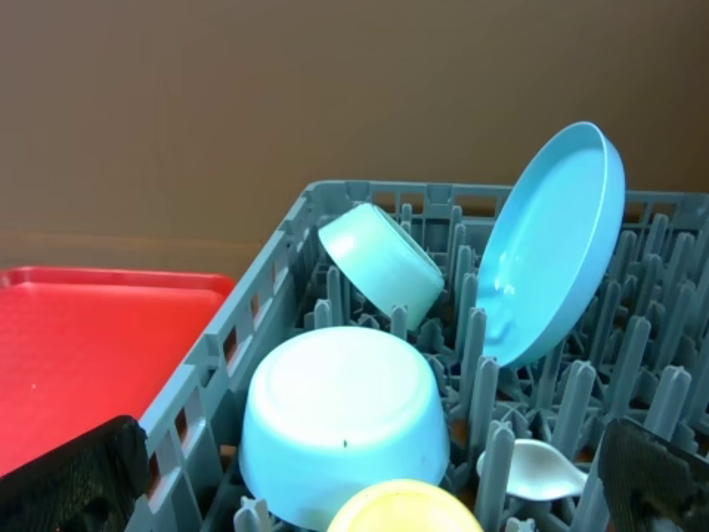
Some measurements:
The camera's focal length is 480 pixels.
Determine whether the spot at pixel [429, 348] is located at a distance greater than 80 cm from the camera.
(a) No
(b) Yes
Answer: a
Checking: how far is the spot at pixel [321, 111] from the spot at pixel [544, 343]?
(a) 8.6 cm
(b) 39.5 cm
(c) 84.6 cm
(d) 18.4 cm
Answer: b
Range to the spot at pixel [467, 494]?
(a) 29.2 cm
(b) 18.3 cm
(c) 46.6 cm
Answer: a
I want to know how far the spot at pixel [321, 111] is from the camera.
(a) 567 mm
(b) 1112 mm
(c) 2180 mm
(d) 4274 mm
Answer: a
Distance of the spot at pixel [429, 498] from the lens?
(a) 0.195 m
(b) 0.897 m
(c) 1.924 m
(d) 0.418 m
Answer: a
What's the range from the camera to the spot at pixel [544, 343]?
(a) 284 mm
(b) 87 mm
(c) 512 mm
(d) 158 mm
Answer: a
